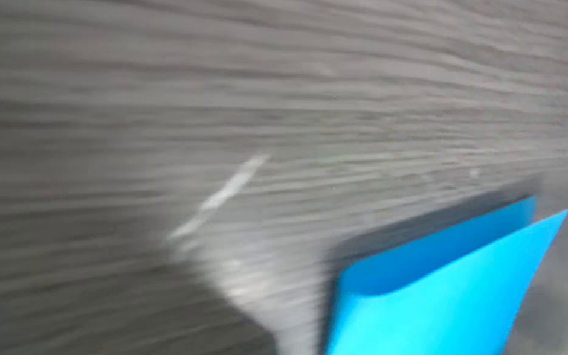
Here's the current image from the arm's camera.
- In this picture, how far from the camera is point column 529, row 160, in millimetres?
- That's 140 millimetres.
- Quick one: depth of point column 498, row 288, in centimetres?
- Roughly 14.4 centimetres.
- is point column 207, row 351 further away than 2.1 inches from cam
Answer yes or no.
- Yes.
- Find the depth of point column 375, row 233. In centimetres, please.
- Looks like 10.6 centimetres.
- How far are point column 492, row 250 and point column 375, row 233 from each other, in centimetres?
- I get 5.1 centimetres.
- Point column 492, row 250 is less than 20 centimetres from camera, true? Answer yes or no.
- Yes.
